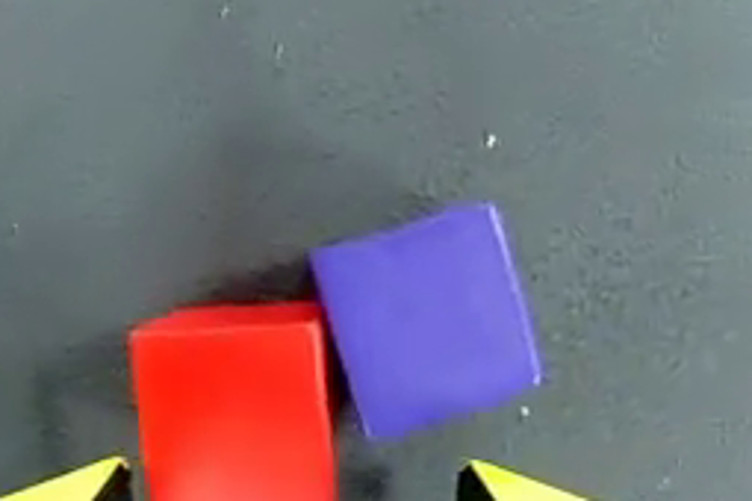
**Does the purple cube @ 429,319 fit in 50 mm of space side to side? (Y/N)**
Y

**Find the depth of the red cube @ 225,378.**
87 mm

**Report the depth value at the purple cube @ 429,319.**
88 mm

